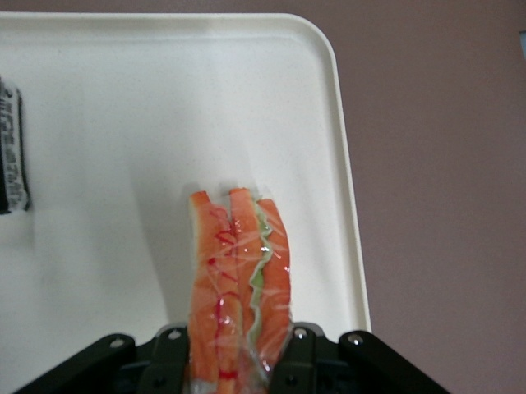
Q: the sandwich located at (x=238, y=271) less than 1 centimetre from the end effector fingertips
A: No.
